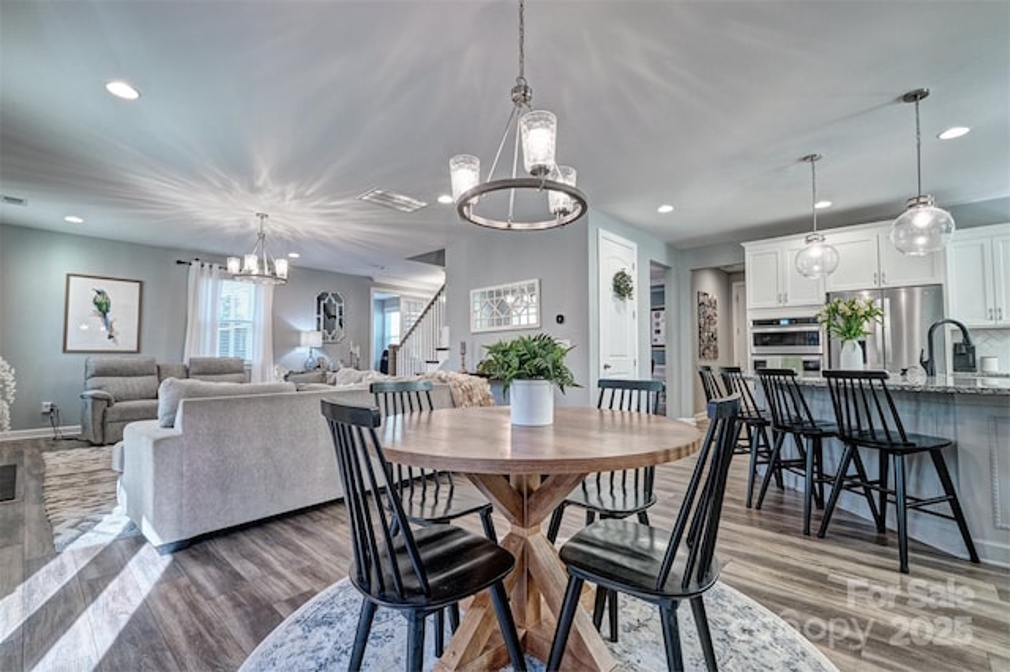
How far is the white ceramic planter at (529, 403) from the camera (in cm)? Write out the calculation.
Edges: (531, 379), (531, 427)
Real size: about 17.8 cm
Size in pixels = 427 - 379 = 48 px
Focal length: about 460 px
Distance = focal length * real size / size in pixels = 460 * 17.8 / 48 = 170.6 cm
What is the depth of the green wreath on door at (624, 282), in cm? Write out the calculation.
Edges: (623, 268), (623, 300)
Real size: about 37.1 cm
Size in pixels = 300 - 268 = 32 px
Distance = focal length * real size / size in pixels = 460 * 37.1 / 32 = 533.3 cm
